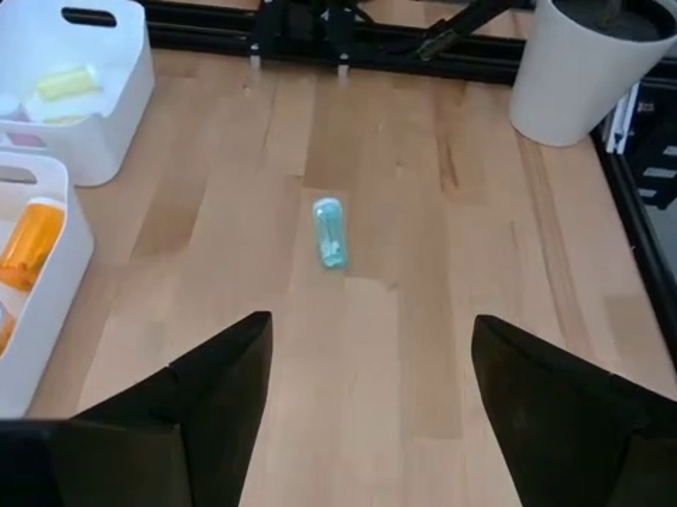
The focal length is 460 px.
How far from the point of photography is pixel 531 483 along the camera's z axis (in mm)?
80

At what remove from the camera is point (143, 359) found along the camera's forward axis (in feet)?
1.135

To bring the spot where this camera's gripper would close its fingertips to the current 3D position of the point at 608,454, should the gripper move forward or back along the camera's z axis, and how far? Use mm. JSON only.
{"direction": "back", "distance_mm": 49}

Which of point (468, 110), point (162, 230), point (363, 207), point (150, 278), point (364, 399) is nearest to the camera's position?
point (364, 399)

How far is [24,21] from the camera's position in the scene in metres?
0.467

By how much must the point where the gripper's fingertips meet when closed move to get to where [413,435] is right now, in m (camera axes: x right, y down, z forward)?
(0.047, 0.114, 0.224)

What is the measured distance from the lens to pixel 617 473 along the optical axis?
5.8cm

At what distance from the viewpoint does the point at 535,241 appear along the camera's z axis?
446mm

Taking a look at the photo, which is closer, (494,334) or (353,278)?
(494,334)

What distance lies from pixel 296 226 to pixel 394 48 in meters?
0.285

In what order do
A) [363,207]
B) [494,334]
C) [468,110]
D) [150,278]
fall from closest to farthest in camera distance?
[494,334]
[150,278]
[363,207]
[468,110]

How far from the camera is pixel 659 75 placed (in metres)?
0.594

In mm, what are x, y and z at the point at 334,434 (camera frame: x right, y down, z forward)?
(-3, 131, 329)

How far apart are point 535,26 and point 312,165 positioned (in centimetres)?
26.5

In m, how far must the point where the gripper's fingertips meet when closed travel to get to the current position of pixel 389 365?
0.263

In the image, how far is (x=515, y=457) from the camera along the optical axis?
0.280 ft

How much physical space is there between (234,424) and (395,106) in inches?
20.14

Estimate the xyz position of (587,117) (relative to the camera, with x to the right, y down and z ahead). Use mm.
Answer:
(267, -146, 491)

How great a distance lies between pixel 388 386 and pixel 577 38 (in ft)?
1.172

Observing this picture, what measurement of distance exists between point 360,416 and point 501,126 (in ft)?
1.250

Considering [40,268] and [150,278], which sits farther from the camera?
[150,278]

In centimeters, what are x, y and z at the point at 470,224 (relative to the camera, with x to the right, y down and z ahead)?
(12.9, -2.8, 44.9)

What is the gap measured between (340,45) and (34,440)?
0.579 m

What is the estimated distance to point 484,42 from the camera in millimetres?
594

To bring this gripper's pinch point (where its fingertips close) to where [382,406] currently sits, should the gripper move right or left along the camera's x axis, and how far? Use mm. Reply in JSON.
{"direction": "right", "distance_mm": 25}

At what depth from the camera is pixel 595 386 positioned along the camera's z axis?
7.0 cm

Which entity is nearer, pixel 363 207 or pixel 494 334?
pixel 494 334
